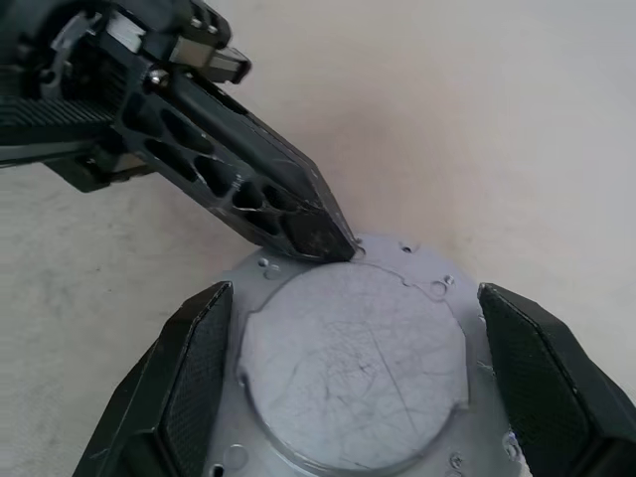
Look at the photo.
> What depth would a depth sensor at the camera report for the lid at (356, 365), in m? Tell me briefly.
About 0.088 m from the camera.
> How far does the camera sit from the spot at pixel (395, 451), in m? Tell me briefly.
About 0.077 m from the camera.
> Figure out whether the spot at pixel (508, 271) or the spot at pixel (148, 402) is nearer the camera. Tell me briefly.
Should be the spot at pixel (148, 402).
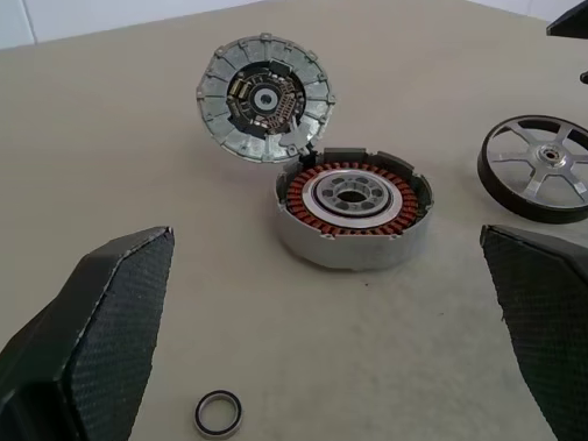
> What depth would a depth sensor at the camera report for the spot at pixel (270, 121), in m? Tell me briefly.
About 0.295 m from the camera.
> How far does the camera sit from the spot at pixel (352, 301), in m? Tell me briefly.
About 0.236 m from the camera.
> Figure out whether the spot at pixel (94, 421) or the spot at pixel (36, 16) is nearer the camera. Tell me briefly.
Should be the spot at pixel (94, 421).
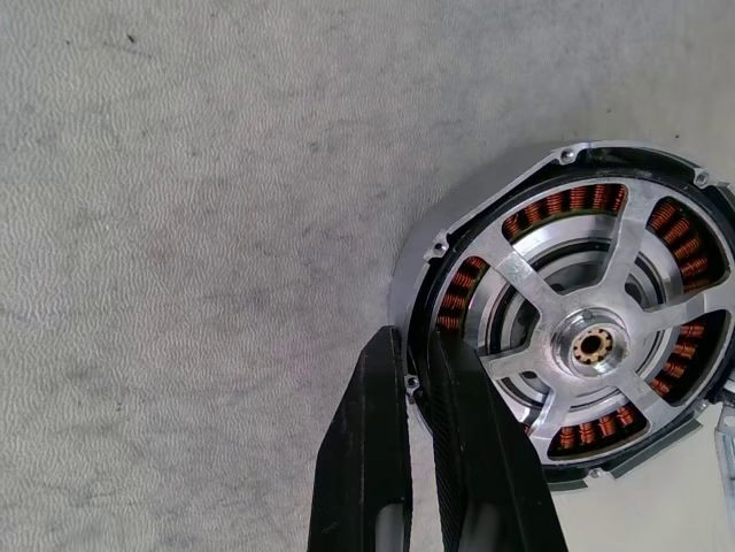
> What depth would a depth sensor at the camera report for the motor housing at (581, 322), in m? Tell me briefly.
About 0.095 m from the camera.
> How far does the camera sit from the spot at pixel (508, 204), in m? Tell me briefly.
About 0.093 m from the camera.
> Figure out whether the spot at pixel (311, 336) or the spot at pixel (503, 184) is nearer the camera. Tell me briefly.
Should be the spot at pixel (503, 184).
